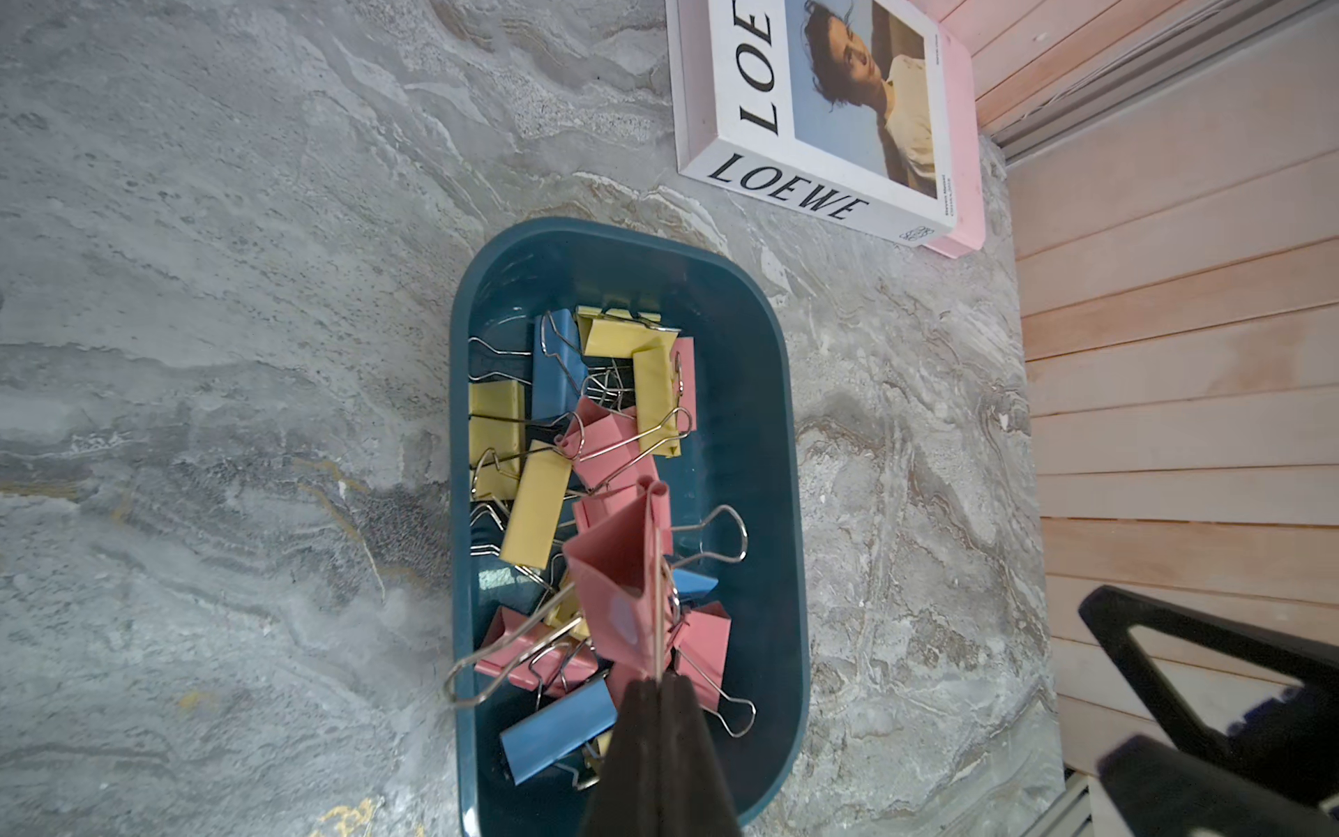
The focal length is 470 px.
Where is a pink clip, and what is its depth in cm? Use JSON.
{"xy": [555, 669], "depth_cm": 21.3}
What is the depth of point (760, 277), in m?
0.328
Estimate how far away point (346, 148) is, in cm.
20.2
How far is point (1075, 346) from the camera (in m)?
0.563
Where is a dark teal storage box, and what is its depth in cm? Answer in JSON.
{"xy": [560, 263], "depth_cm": 20.1}
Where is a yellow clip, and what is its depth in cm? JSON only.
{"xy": [527, 542], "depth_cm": 20.6}
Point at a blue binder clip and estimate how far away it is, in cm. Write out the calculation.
Pixel: (579, 716)
Edges: (546, 707), (571, 751)
Apparent size = sqrt((571 - 546)**2 + (751 - 707)**2) = 51 px
Real size ~ 2.2 cm
Distance from the camera = focal length * real size / apparent size = 470 * 2.2 / 51 = 20.3 cm
